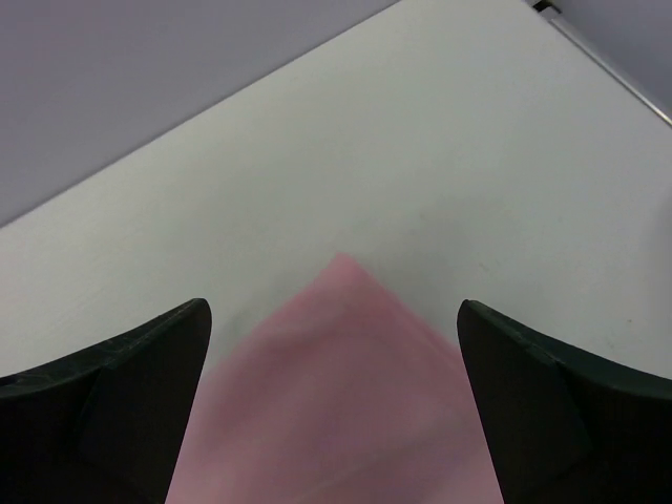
Find the distance between pixel (259, 152) and the camera. A rough figure will do. Say it as you would aloud.
Ten inches

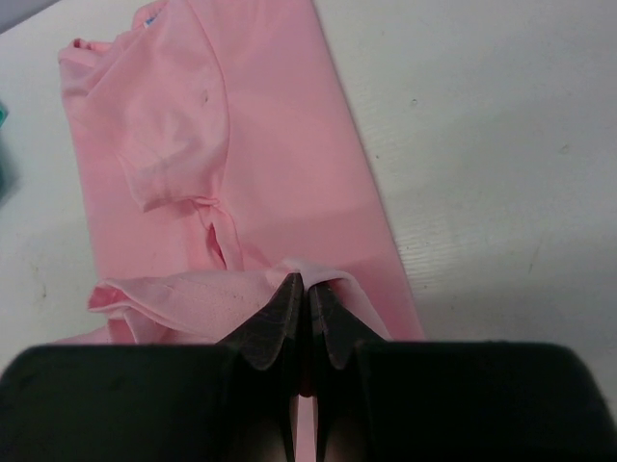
Find the distance between pixel (294, 193) and the camera. A rough figure will do. Say it as you would aloud.
Ten inches

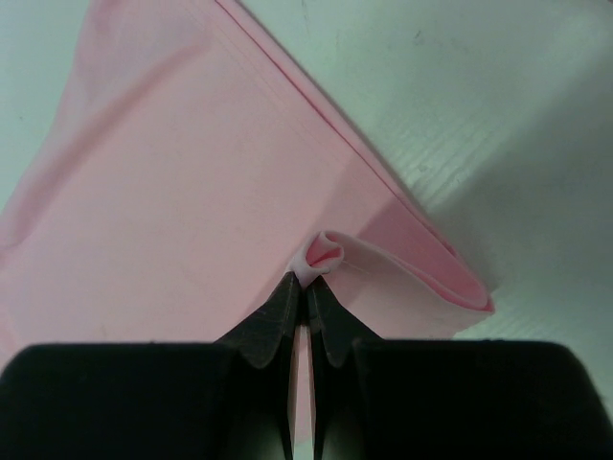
Find the distance between pixel (259, 432) and the camera. A rough figure will do. Say it as you would aloud.
Two inches

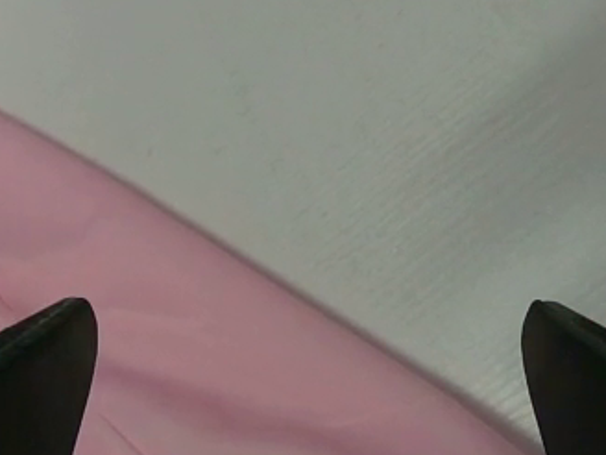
Find the distance between pixel (448, 91) and the camera. A rough figure will do. Say it as you would aloud.
Eleven inches

